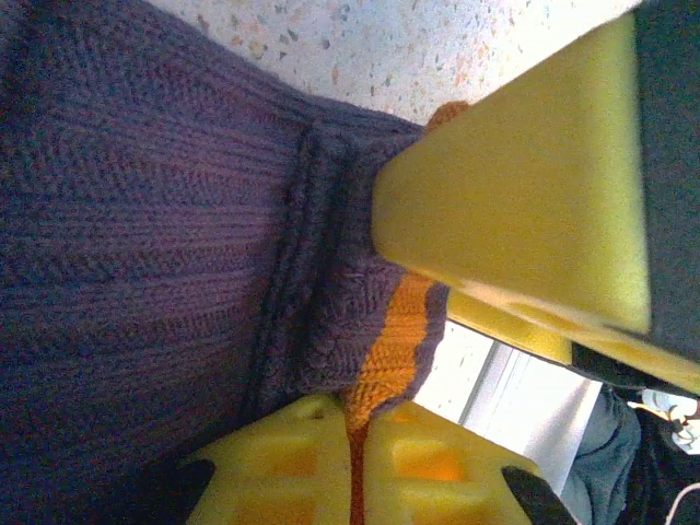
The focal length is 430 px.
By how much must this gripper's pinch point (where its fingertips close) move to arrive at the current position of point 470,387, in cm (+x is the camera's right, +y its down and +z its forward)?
(6.1, 3.0, 12.5)

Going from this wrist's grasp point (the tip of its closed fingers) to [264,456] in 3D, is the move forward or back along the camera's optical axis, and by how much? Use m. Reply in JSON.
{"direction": "back", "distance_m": 0.023}

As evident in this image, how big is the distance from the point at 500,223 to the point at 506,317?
71 mm

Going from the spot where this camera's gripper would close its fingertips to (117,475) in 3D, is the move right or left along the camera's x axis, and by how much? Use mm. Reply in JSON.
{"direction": "left", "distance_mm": 40}

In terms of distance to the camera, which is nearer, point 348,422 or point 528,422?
point 348,422

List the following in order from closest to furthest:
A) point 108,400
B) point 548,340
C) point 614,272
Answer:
point 614,272, point 108,400, point 548,340

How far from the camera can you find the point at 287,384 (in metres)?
0.082

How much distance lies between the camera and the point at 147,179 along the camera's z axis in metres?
0.061

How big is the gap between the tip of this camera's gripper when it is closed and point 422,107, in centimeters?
8.6

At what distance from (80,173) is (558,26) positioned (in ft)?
0.655

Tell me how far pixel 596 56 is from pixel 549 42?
0.534 ft

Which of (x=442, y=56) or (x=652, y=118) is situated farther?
(x=442, y=56)

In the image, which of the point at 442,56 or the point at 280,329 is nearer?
the point at 280,329

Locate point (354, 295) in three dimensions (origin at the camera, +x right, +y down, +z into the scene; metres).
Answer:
(0.001, 0.006, 0.072)

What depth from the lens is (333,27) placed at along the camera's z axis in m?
0.090

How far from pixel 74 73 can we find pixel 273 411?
0.212ft

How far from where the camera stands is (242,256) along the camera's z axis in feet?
0.252

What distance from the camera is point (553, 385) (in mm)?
393

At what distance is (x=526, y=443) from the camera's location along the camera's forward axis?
37.3cm

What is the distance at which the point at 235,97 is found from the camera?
0.070 meters

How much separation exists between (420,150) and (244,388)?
57 mm

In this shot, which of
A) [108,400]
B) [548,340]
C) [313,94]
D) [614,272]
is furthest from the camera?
[548,340]

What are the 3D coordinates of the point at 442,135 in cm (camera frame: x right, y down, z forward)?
(1.3, -1.8, 6.0)

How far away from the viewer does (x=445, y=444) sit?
0.226 feet

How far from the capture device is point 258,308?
83mm

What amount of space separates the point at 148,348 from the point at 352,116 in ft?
0.199

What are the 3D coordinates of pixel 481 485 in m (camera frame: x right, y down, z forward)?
(0.018, 0.030, 0.057)
